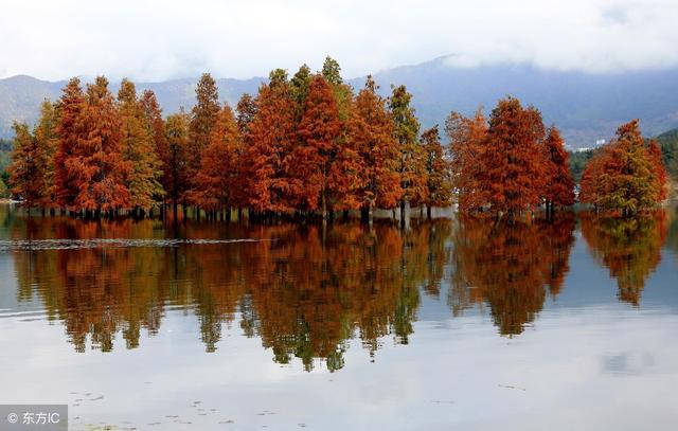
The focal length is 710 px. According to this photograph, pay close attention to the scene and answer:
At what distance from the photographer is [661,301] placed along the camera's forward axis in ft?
88.7

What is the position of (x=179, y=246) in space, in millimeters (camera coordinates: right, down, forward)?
(-11766, 2267, 52719)

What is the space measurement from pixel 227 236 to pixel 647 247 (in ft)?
115

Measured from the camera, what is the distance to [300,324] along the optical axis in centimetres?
2231

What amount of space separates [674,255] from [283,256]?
80.4 ft

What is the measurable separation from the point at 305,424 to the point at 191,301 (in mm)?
14818

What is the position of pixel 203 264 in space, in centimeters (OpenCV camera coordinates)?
(-753, 272, 3984)

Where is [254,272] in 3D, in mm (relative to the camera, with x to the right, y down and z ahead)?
(-4207, 2858, 35688)

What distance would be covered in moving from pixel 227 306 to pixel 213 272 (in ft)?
33.7

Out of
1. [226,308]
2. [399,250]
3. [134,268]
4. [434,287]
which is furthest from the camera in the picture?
[399,250]

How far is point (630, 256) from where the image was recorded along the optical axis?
44156 mm

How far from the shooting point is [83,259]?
42.5 metres

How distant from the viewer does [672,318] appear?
23.6 metres

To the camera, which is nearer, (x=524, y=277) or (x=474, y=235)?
(x=524, y=277)

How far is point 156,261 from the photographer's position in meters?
41.8

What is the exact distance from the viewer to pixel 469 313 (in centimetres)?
2436

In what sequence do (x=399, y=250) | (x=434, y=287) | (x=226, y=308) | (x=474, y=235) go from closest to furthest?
(x=226, y=308)
(x=434, y=287)
(x=399, y=250)
(x=474, y=235)

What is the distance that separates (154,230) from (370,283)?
4947cm

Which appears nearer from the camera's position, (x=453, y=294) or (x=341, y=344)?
(x=341, y=344)

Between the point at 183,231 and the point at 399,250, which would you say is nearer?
the point at 399,250

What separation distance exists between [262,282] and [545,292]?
40.0ft

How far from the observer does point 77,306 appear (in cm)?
2612

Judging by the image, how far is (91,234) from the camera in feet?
224
